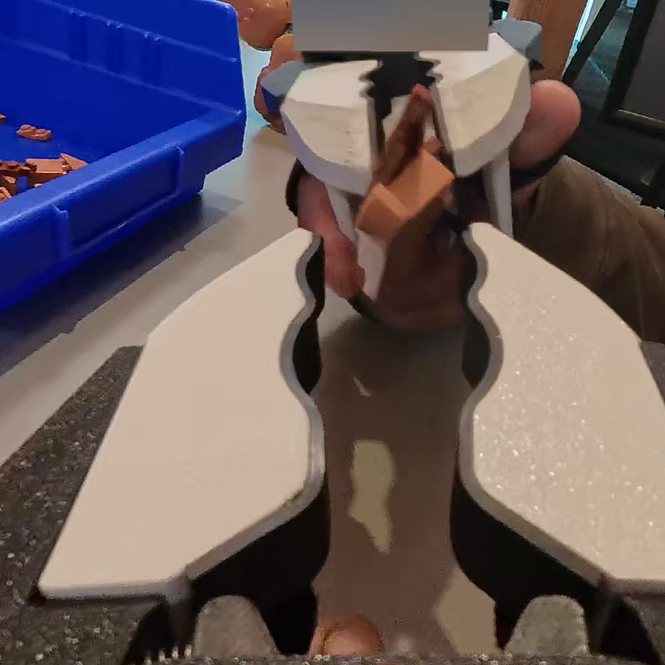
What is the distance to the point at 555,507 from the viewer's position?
2.73 inches

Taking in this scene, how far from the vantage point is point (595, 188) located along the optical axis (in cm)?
30.8

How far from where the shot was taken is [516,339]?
92 mm

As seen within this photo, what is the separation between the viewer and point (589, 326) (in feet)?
0.306

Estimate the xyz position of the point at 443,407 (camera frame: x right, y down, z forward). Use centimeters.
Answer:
(4.7, 3.0, 25.6)

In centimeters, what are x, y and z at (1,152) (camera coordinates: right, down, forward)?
(-18.1, -10.2, 36.3)

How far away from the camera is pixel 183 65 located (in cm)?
33.8

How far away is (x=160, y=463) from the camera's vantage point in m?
0.079

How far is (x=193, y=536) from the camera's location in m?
0.071

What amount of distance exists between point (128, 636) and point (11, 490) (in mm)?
25

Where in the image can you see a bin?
[101, 181]

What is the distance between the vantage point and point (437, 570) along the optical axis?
198 millimetres
